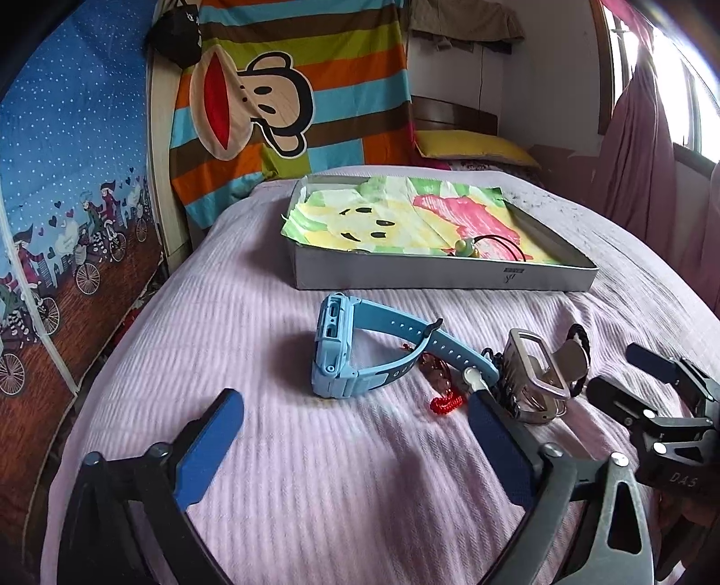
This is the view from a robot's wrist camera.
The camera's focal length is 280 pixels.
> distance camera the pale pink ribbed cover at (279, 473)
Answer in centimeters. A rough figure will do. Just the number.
9
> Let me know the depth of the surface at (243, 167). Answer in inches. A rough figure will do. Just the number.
41
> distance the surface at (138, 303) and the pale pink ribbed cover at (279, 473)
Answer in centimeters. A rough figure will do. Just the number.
108
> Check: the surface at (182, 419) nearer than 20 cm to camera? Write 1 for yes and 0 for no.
1
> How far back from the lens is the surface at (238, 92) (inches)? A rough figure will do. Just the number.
37
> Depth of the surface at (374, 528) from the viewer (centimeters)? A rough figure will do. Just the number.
8
